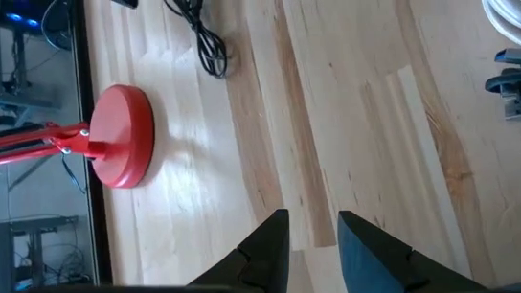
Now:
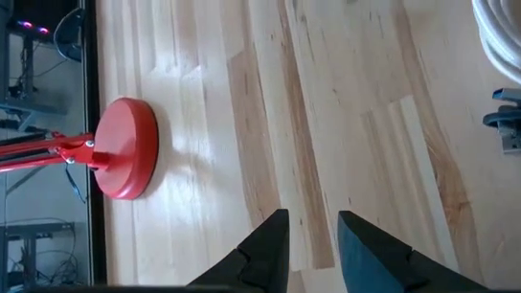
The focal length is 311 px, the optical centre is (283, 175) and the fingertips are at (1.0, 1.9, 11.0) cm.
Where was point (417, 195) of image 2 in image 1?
[418, 168]
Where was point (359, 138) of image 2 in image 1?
[357, 112]
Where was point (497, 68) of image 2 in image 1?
[498, 29]
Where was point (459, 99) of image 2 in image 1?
[459, 65]
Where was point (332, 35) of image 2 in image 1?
[326, 6]
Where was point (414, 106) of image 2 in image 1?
[412, 76]
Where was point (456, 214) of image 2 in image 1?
[458, 185]
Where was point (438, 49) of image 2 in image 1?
[437, 14]
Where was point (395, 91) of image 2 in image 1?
[392, 62]
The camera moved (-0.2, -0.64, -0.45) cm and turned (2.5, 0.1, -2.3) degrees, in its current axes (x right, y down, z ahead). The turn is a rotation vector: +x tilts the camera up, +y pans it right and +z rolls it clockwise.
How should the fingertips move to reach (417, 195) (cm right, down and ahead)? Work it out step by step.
Match in image 1: (418, 168)
Lens distortion: small
Without the rotation = (418, 168) rotated by (-2.5, -0.1, 2.3) degrees = (417, 187)
Disparity in y = 187 − 195 = -8 px, too small to triangulate
Depth ≈ 22.6 cm
Right of the camera = (x − centre x) × depth / focal length = (417 − 283) × 22.6 / 311 = 9.7 cm
Down from the camera = (y − centre y) × depth / focal length = (195 − 175) × 22.6 / 311 = 1.5 cm
Offset = (right, down, depth) − fingertips = (9.7, 1.5, 22.6) − (1.0, 1.9, 11.0) = (8.7, -0.4, 11.6) cm
Between the fingers? no
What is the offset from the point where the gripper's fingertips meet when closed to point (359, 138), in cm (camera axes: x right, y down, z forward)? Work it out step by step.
Match in image 1: (357, 112)
Lens distortion: small
Without the rotation = (357, 112) rotated by (-2.5, -0.1, 2.3) degrees = (358, 129)
Disparity in y = 129 − 138 = -9 px, too small to triangulate
Depth ≈ 25.6 cm
Right of the camera = (x − centre x) × depth / focal length = (359 − 283) × 25.6 / 311 = 6.3 cm
Down from the camera = (y − centre y) × depth / focal length = (138 − 175) × 25.6 / 311 = -3.0 cm
Offset = (right, down, depth) − fingertips = (6.3, -3.0, 25.6) − (1.0, 1.9, 11.0) = (5.3, -4.9, 14.6) cm
Between the fingers? no
